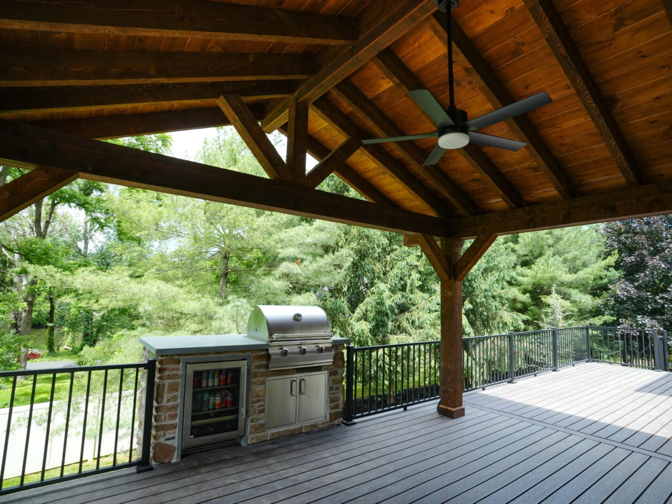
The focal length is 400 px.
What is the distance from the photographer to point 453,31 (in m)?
3.00

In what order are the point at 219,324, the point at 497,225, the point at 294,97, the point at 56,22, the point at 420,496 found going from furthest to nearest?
the point at 219,324
the point at 497,225
the point at 294,97
the point at 420,496
the point at 56,22

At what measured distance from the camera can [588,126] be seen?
358 centimetres

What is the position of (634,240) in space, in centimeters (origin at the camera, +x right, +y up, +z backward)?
(1028, 41, -1351)

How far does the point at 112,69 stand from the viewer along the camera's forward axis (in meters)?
2.65

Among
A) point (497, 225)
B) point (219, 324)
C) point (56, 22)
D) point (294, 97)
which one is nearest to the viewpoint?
point (56, 22)

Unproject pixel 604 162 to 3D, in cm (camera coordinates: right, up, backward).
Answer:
(262, 87, -383)

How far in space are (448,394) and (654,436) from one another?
89.4 inches

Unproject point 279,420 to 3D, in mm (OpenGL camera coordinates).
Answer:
(-604, -1802, -4248)

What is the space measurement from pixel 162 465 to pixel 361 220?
118 inches

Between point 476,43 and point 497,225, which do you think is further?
point 497,225

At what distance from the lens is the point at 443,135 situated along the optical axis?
8.28 ft

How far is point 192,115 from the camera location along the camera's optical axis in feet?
12.6

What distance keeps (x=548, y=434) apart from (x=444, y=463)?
1632 mm

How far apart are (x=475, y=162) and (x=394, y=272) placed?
6.90m

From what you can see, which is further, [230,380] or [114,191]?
[114,191]

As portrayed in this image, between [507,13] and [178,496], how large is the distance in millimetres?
4378

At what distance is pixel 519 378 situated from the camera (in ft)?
24.3

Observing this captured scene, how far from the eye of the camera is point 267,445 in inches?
159

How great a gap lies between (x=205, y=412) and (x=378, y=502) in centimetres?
186

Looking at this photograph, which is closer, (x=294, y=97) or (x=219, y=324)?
(x=294, y=97)

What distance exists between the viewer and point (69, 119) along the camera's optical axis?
129 inches

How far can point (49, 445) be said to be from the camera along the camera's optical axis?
29.8ft
